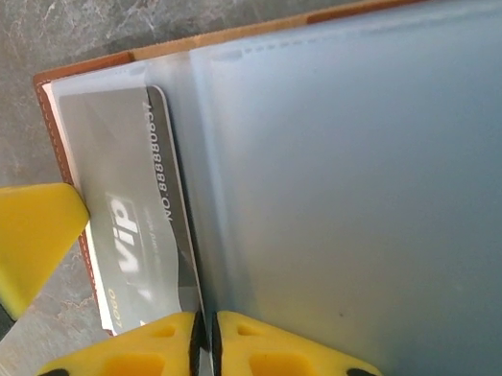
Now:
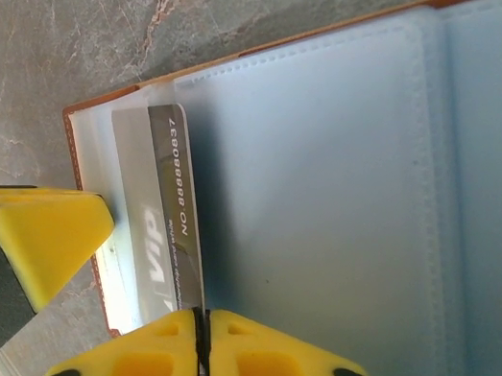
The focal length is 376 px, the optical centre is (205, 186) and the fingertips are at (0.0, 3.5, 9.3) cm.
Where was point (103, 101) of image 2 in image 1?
[91, 68]
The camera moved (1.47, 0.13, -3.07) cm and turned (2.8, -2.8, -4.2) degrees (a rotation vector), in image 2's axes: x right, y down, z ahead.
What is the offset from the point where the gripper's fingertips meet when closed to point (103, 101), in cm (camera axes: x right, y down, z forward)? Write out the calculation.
Match in image 1: (91, 68)
Lens distortion: small
Corrected for the turn = (91, 68) rotated by (-2.8, 2.8, 4.2) degrees = (120, 82)
Shift in y = 82 − 101 = -19 px
Pixels from centre = 82 − 186 = -104 px
Depth = (focal length × move down − pixels from centre × move ahead) / shift = (376 × 0.13 − (-104) × (-3.07)) / (-19) = (48.88 − 319.28) / (-19) = -270.4 / (-19) = 14.2 cm
Right of the camera = (x − centre x) × depth / focal length = (103 − 205) × 14.2 / 376 = -3.9 cm
Down from the camera = (y − centre y) × depth / focal length = (101 − 186) × 14.2 / 376 = -3.2 cm
Offset = (right, down, depth) − fingertips = (-3.9, -3.2, 14.2) − (0.0, 3.5, 9.3) = (-3.9, -6.7, 4.9) cm
Between the fingers? no
